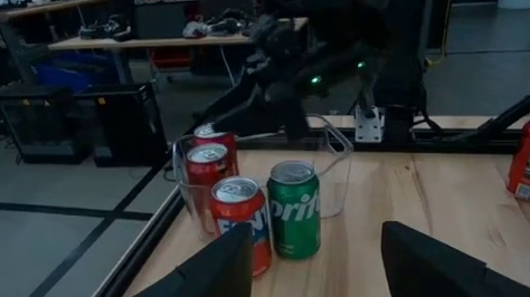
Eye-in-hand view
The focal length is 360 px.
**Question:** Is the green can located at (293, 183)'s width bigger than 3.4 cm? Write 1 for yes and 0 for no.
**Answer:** 1

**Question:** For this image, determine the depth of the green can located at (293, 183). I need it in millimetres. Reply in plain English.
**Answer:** The range from the camera to the green can located at (293, 183) is 420 mm.

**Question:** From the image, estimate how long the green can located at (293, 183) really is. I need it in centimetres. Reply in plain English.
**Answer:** The span of the green can located at (293, 183) along its longest direction is 12.6 cm.

